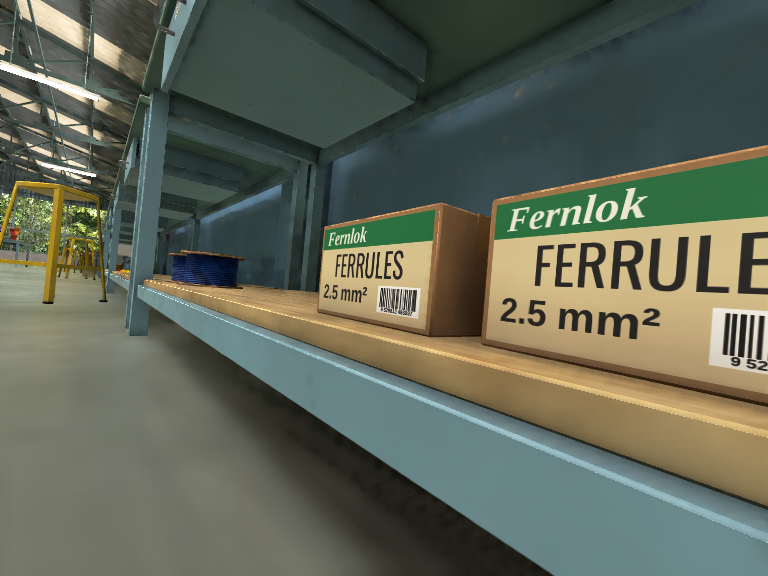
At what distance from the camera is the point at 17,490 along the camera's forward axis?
325mm

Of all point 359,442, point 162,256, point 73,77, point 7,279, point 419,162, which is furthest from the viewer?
point 73,77

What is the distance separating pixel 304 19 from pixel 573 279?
2.421 feet

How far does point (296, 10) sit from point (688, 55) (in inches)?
30.29

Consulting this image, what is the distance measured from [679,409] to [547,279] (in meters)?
0.086

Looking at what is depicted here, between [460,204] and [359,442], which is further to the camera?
[460,204]

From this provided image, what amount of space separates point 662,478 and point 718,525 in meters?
0.017

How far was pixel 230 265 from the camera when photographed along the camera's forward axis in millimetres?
952

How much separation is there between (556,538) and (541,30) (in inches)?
38.36

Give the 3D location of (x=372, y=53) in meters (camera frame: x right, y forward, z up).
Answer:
(-0.025, 0.755, 0.516)

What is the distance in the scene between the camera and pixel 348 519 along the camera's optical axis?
325 mm

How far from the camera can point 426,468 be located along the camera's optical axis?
153 millimetres

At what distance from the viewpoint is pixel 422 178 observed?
121.8 centimetres

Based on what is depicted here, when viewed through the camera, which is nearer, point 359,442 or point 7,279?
point 359,442

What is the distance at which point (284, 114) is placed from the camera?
0.965 m

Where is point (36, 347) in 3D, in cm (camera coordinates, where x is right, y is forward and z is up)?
(-88.4, 87.4, -15.1)

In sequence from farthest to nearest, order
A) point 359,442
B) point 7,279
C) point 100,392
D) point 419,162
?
point 7,279, point 419,162, point 100,392, point 359,442

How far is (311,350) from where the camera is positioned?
252mm

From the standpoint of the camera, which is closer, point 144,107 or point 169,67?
point 169,67

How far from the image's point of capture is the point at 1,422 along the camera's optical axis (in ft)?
1.500

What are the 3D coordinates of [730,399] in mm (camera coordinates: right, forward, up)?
(123, 122, -40)

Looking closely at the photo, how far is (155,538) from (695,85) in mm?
1068

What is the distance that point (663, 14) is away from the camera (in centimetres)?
63.1
